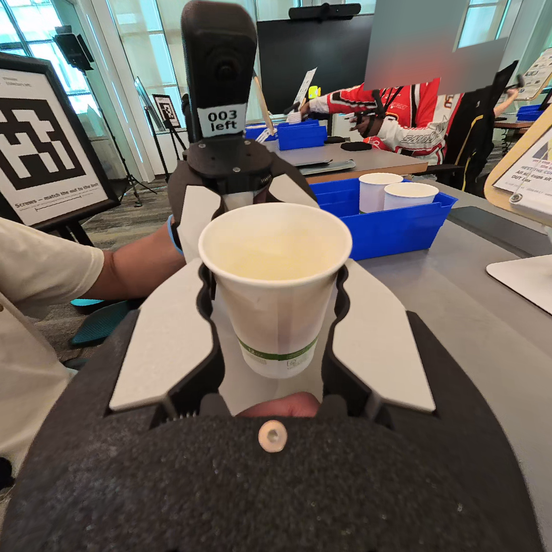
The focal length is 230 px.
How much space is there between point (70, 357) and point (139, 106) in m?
4.644

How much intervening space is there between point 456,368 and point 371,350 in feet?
0.077

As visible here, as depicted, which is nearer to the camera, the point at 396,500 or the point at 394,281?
the point at 396,500

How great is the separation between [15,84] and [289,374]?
0.739m

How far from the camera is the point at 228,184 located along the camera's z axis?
19.3 centimetres

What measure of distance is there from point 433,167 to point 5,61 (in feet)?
4.793

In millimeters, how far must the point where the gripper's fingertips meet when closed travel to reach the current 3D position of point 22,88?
696

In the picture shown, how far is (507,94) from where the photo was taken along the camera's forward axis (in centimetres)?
230.2

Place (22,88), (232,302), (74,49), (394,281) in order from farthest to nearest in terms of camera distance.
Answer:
(74,49)
(22,88)
(394,281)
(232,302)

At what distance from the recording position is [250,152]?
203 millimetres

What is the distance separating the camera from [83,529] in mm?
38

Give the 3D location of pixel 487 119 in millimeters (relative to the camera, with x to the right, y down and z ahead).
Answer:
(1018, -755, 1115)

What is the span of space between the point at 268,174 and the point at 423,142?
4.178ft

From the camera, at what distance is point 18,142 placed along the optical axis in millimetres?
461

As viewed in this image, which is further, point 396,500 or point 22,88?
point 22,88

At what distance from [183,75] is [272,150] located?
4.135m

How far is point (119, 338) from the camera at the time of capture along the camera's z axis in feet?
0.249

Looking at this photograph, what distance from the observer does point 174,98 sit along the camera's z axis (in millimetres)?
4161

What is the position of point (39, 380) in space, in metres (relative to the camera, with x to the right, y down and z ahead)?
(-0.295, 0.130, 0.289)

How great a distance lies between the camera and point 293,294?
107 millimetres

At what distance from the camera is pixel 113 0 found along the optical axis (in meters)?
3.461

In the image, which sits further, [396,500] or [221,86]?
[221,86]

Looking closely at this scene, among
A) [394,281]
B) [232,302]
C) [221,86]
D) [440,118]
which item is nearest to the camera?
[232,302]

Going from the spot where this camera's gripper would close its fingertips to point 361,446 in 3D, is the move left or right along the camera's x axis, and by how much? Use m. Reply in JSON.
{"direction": "right", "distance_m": 0.018}

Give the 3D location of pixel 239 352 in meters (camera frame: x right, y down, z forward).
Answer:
(-0.048, 0.101, 0.307)

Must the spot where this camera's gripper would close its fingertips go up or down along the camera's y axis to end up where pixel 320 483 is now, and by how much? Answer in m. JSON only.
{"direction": "down", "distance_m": 0.048}

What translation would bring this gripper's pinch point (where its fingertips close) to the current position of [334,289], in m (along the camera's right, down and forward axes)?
(0.098, 0.033, 0.242)
